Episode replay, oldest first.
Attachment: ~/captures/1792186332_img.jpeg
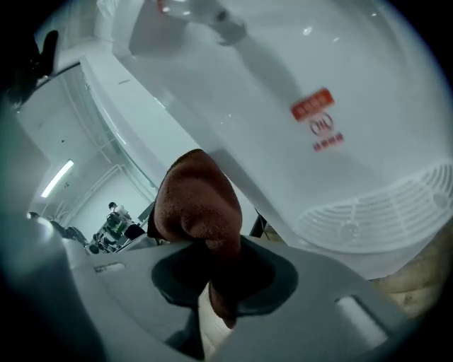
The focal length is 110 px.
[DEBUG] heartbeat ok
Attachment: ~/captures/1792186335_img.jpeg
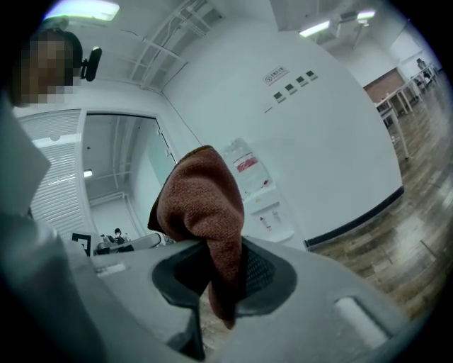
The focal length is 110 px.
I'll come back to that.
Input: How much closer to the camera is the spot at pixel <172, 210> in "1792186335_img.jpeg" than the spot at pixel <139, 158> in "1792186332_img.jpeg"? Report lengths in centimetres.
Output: 30.7 cm
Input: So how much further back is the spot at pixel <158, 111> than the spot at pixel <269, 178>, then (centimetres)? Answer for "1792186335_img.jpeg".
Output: 36.9 cm
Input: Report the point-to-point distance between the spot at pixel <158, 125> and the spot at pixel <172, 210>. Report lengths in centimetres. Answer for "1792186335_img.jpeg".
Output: 153.8 cm
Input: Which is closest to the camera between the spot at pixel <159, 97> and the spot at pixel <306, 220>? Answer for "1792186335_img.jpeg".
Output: the spot at pixel <306, 220>
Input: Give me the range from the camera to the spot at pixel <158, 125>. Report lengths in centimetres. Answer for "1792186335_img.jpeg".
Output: 113.7 cm
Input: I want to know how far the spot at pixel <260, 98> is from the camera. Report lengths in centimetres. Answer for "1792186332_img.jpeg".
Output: 8.1 cm
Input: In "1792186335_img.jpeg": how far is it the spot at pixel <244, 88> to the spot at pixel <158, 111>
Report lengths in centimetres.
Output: 120.1 cm
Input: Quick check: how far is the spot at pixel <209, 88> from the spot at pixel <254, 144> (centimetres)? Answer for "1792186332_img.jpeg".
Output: 7.4 cm
